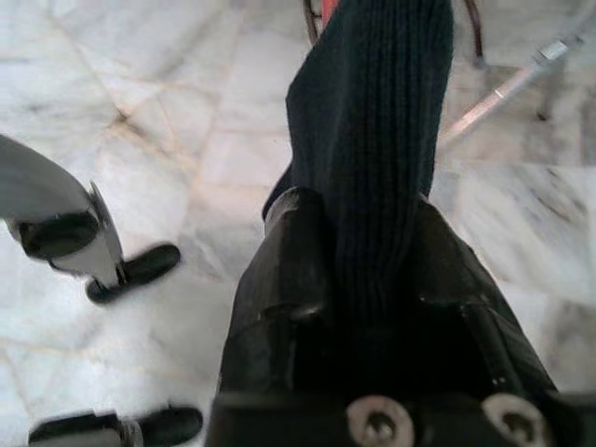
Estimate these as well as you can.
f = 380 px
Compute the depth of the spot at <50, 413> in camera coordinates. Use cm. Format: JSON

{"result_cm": 67.0}

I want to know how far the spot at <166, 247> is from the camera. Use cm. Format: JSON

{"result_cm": 76.6}

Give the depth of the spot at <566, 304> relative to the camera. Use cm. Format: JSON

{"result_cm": 82.5}

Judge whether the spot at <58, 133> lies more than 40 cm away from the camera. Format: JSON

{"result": true}

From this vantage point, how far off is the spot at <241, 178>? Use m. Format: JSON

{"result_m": 0.867}

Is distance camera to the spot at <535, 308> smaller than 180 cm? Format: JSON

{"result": true}

